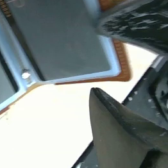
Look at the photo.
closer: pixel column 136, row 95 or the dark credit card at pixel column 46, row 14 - the dark credit card at pixel column 46, row 14
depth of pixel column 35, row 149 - 23.5 centimetres
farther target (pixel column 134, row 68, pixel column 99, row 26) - pixel column 134, row 68
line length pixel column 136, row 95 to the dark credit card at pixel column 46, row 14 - 18.0 centimetres
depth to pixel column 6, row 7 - 16.7 centimetres
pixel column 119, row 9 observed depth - 14.6 centimetres
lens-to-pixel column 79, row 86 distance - 25.9 centimetres
